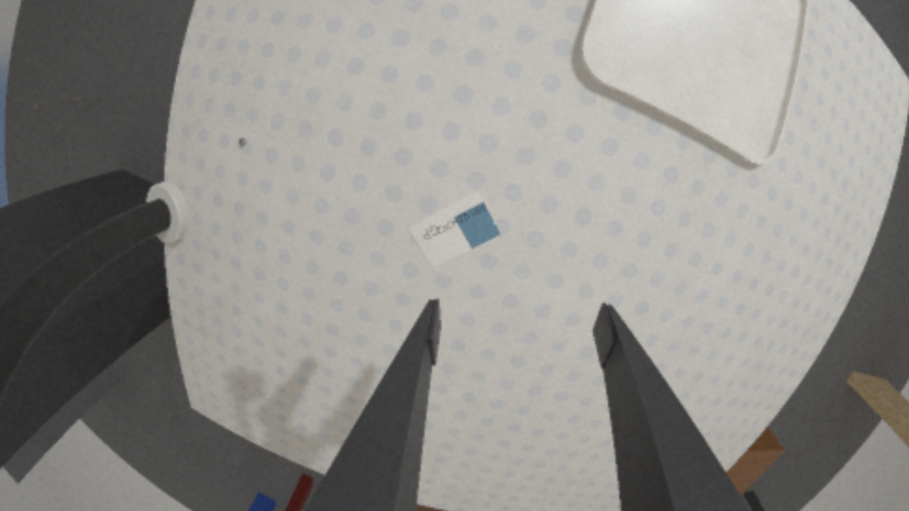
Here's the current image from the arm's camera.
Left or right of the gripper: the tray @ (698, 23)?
right
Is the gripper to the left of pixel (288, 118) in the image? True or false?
false
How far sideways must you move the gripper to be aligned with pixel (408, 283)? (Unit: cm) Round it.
11 centimetres to the left
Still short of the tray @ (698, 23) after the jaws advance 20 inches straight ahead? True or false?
false
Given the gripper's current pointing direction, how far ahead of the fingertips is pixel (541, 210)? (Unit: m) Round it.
0.22 metres
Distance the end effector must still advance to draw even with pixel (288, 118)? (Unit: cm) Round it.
26 centimetres
